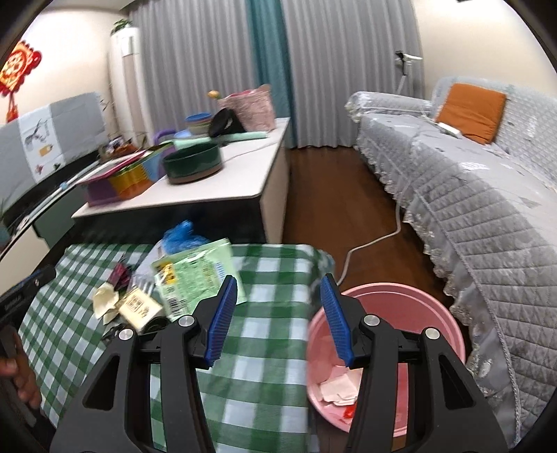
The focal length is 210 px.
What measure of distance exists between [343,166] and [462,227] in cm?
124.6

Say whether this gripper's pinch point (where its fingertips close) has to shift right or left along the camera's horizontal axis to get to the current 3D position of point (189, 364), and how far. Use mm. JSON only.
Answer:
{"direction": "left", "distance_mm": 31}

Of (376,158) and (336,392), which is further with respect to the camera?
(376,158)

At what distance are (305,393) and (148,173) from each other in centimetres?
53.2

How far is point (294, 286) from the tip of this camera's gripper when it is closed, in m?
0.176

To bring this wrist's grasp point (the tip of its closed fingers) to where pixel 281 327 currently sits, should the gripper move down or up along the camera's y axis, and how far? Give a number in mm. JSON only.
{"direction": "down", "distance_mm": 86}

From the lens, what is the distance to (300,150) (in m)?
2.044

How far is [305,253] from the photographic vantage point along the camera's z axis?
365 millimetres

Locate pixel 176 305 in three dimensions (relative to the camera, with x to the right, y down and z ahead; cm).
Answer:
(-14.4, 10.8, 26.4)

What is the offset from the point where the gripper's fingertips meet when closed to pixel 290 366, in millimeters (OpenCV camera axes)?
(12, 116, 71)

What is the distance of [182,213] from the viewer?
0.362 m

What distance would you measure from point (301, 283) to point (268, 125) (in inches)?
28.33

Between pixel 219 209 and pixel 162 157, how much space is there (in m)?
0.295

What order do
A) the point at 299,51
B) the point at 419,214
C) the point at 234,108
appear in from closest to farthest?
the point at 419,214, the point at 234,108, the point at 299,51

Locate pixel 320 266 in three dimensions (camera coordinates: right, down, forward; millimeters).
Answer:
(80, 71, 393)

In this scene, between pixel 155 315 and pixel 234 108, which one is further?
pixel 234 108

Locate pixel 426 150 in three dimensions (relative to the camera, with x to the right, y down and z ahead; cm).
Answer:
(51.7, -27.3, 57.5)

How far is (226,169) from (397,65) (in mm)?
2164

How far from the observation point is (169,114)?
187.6 cm

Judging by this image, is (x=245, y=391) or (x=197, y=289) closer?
(x=245, y=391)

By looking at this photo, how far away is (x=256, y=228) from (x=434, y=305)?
0.336m

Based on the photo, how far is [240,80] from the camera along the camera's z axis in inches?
66.36

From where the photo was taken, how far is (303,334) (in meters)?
0.234

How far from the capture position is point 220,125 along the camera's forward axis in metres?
0.675

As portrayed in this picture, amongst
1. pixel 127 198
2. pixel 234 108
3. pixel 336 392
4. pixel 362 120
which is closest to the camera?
pixel 336 392

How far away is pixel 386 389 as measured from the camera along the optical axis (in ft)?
0.139

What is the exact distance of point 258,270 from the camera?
1.091 feet
